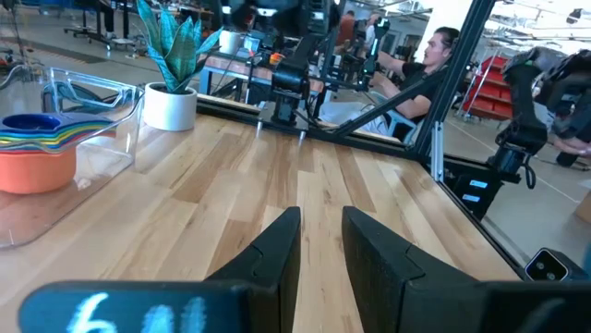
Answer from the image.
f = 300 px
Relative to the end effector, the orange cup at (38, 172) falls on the left.
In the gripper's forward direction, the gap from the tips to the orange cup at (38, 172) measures 20.8 cm.
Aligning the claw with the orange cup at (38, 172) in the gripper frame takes 29.7 cm left and 6.0 cm down.
